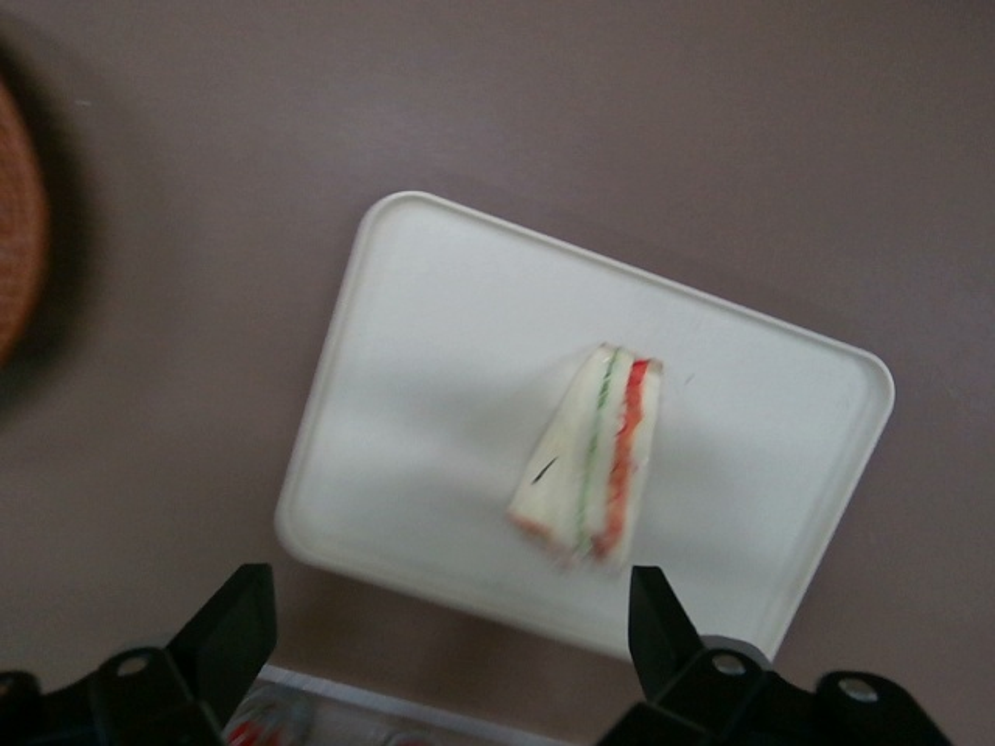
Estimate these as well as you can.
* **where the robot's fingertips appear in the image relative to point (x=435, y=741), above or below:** above
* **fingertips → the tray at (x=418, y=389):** 0.26 m
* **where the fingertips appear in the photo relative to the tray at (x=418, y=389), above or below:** below
